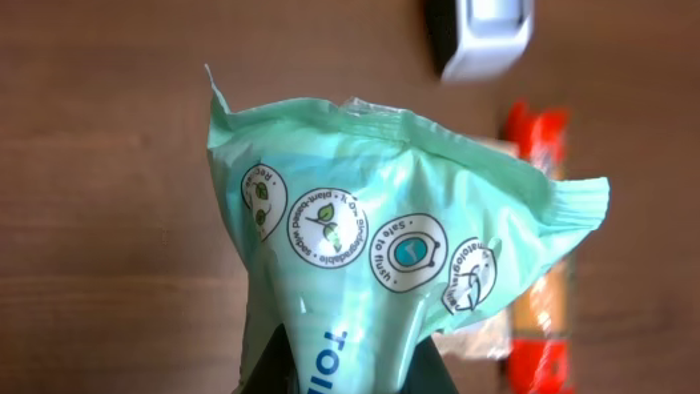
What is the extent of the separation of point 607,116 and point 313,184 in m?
0.596

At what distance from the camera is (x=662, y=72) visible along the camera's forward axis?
603 mm

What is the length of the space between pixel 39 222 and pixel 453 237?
38.1cm

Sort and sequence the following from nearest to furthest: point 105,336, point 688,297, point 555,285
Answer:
point 105,336, point 555,285, point 688,297

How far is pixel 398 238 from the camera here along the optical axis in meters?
0.078

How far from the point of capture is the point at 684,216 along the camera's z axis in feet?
1.885

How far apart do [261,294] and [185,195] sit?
12.92 inches

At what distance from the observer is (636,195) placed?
55.4cm

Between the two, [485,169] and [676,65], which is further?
[676,65]

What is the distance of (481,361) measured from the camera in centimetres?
45.0

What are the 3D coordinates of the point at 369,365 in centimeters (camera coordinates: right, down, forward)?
(0.3, 2.9, 7.4)

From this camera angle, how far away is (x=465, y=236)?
0.263ft

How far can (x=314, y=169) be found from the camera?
7.9 centimetres

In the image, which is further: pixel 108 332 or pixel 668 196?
pixel 668 196

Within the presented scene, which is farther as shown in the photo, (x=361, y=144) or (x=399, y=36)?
(x=399, y=36)

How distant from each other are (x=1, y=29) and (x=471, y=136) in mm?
459

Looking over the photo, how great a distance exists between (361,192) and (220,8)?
1.344ft

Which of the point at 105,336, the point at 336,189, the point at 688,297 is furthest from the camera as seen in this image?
the point at 688,297

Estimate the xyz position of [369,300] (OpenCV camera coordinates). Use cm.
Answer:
(0.3, 1.8, 7.6)

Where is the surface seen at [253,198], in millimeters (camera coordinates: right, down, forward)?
(-18, 0, 80)

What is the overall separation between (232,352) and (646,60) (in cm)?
64.4

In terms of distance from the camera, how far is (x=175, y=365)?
1.185ft

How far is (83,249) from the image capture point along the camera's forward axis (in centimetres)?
35.2
